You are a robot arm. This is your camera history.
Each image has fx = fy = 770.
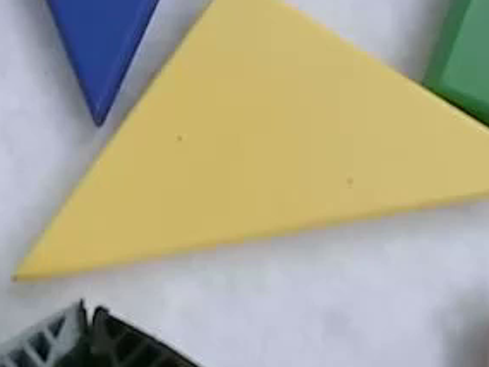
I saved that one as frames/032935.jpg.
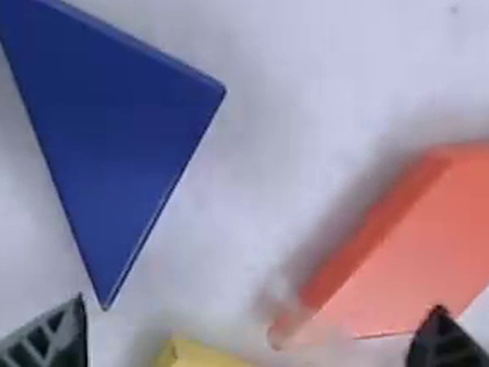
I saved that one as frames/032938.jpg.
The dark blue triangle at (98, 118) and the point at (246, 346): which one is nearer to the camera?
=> Should be the dark blue triangle at (98, 118).
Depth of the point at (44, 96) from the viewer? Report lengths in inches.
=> Approximately 5.1 inches.
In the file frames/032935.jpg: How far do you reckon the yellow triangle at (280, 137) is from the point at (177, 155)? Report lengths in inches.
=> roughly 0.7 inches
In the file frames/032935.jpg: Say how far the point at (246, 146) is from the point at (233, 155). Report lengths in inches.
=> Roughly 0.1 inches in a straight line.
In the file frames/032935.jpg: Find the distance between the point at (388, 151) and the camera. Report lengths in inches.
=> About 5.4 inches.
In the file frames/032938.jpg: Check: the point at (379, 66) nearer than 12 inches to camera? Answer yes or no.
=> yes
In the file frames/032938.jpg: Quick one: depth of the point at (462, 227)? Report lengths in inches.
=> Roughly 5.9 inches from the viewpoint.
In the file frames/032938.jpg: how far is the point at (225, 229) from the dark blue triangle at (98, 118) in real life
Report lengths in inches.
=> Around 1.3 inches.
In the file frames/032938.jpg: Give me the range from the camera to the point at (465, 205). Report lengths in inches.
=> It's about 5.8 inches away.
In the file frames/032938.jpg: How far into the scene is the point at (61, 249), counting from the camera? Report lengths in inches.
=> Around 5.7 inches.
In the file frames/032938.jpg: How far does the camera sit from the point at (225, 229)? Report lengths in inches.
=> The camera is 5.9 inches from the point at (225, 229).
